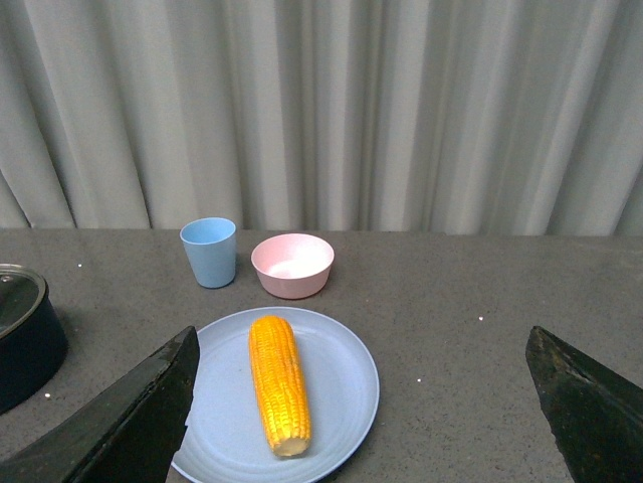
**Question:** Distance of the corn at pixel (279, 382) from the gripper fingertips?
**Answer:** My estimate: 30.1 centimeters.

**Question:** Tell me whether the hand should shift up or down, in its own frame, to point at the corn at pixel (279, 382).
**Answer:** You'd move down.

